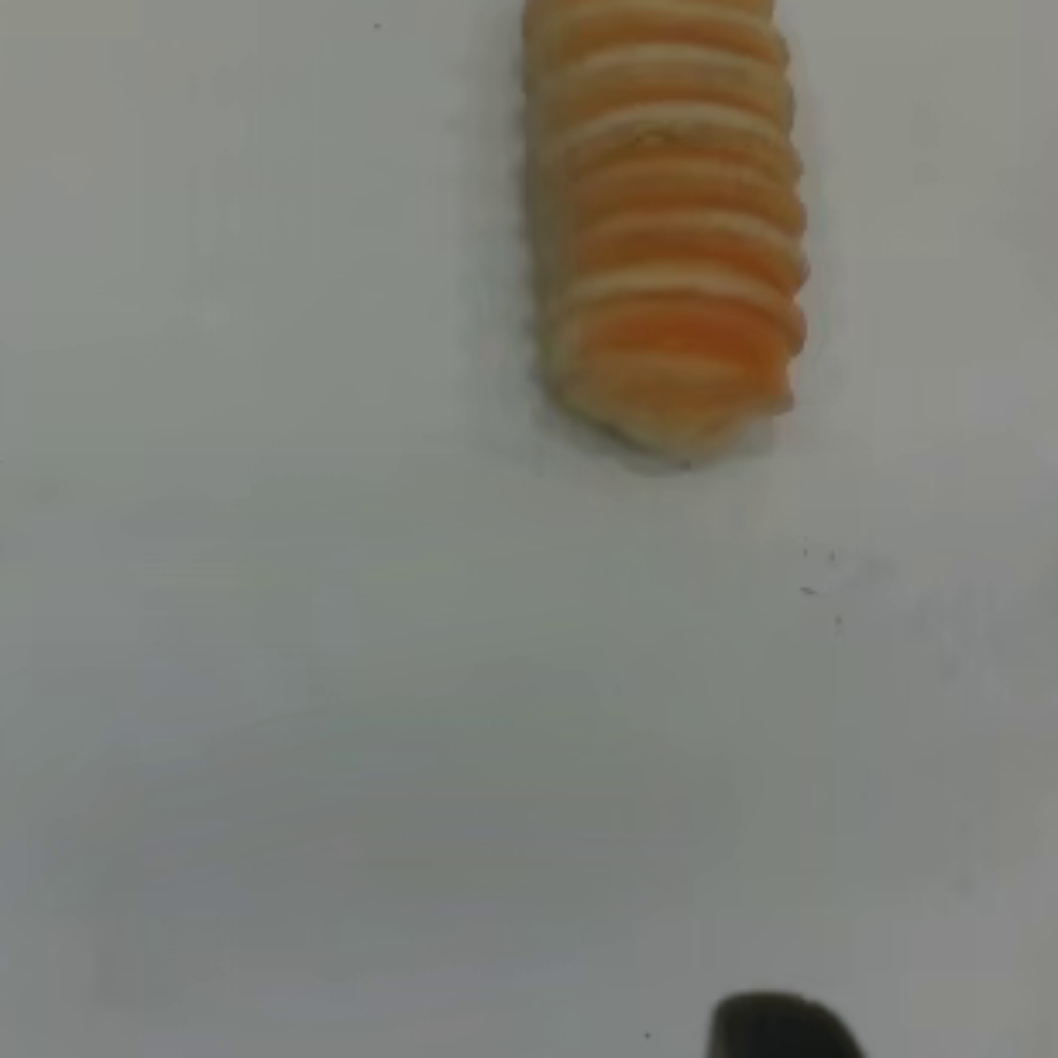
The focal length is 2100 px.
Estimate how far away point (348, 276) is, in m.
0.516
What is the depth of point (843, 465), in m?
0.488
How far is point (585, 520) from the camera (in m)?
0.483
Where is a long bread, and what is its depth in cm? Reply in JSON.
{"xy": [668, 187], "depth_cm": 47.4}
